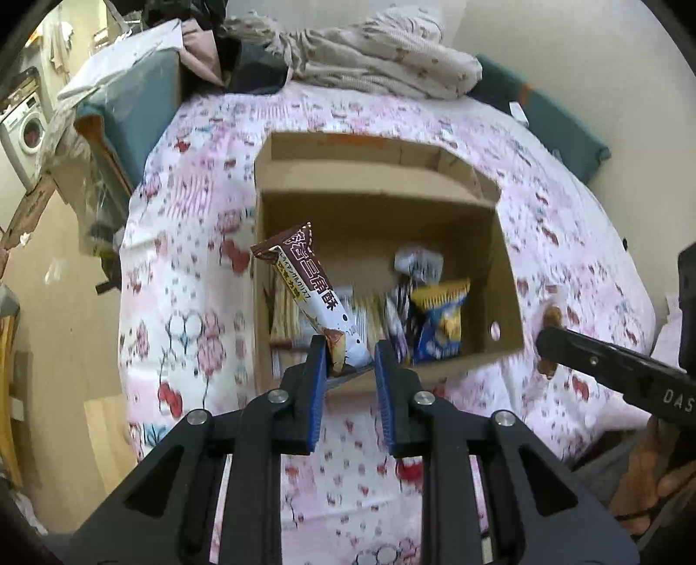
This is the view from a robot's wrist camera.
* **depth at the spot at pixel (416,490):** 0.23 m
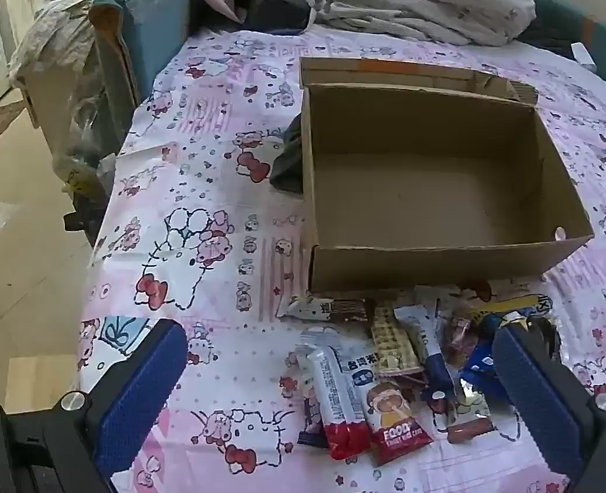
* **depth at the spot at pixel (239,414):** 0.26 m
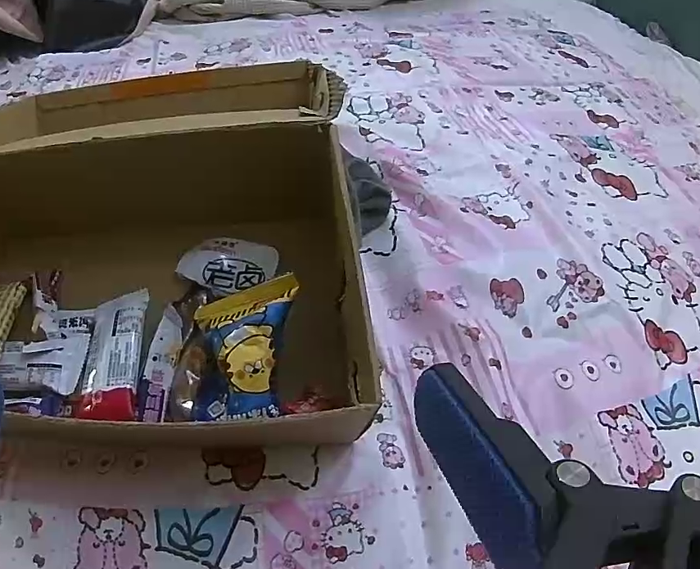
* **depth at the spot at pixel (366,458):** 0.30 m
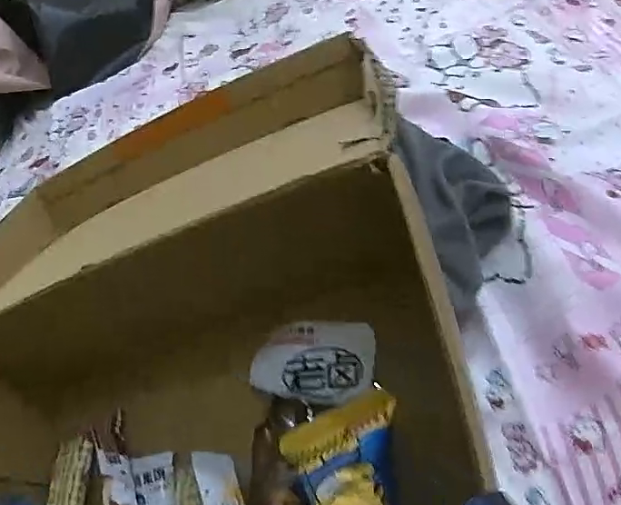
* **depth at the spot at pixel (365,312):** 0.31 m
